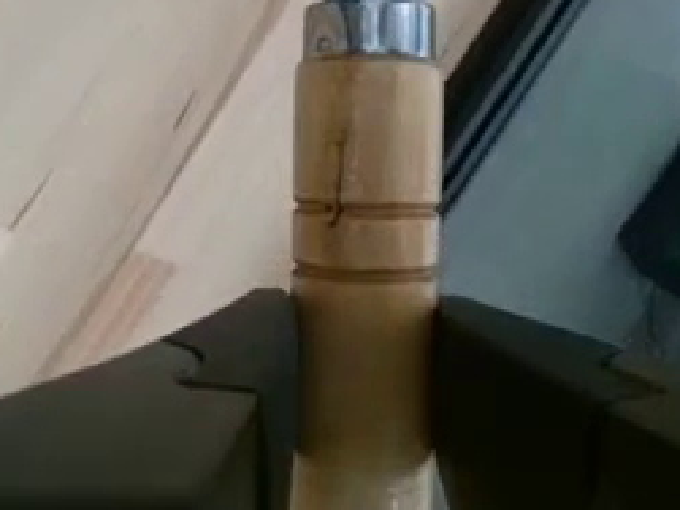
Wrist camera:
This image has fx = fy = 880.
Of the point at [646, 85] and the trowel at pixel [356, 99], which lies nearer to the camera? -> trowel at pixel [356, 99]
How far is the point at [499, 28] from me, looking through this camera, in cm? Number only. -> 35.0
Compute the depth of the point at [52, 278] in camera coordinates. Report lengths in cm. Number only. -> 27.3
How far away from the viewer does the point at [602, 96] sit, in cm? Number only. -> 232.2
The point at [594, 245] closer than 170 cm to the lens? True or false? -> False
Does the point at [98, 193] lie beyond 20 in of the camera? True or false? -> False
